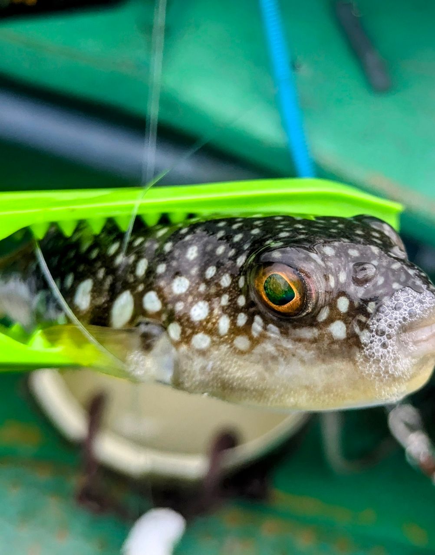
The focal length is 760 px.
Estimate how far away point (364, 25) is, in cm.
38.6
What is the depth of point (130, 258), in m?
0.297
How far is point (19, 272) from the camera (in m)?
0.335
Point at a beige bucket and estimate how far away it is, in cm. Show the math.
Position in the image: (156, 424)
Opposite edges: (37, 400), (288, 438)
Span in pixels = √((288 - 37)² + (438 - 400)²) = 254 px
True span ≈ 17.0 cm
Distance from the camera = focal length × true span / span in pixels = 760 × 17.0 / 254 = 50.9 cm
